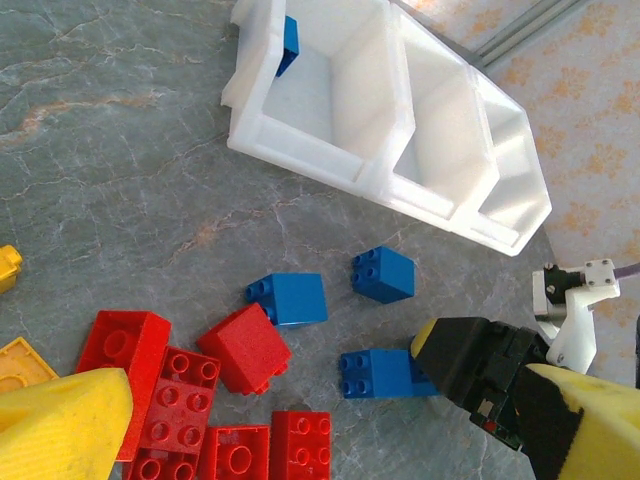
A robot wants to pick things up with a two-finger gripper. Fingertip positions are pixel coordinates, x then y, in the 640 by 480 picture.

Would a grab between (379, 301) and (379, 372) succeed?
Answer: No

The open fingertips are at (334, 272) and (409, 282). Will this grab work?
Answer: No

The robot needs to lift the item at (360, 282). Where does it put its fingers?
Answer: [[365, 311], [366, 240]]

